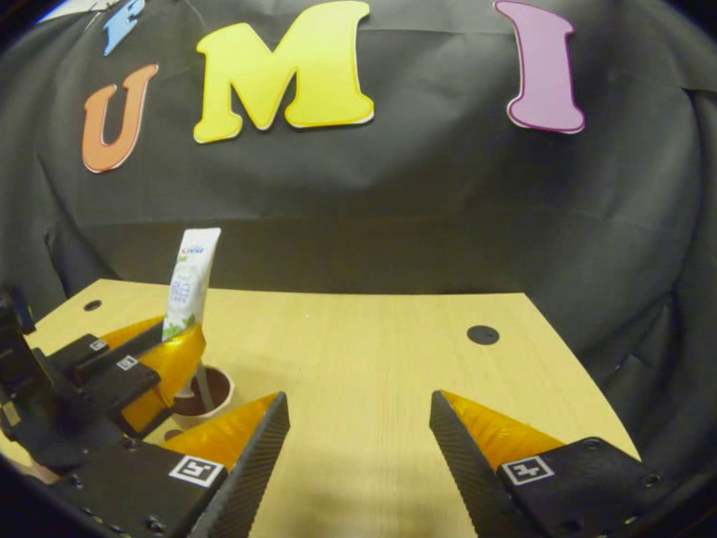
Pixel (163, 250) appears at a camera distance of 57.6 centimeters.
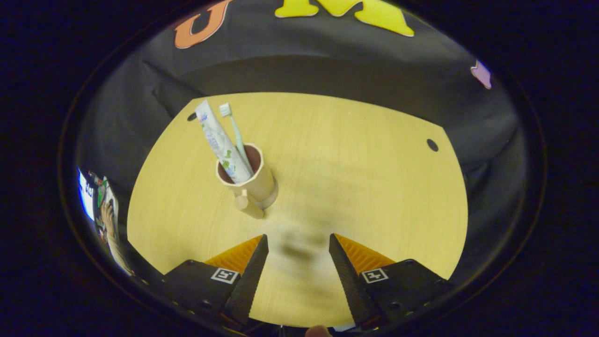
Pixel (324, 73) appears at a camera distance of 34.2 centimeters.
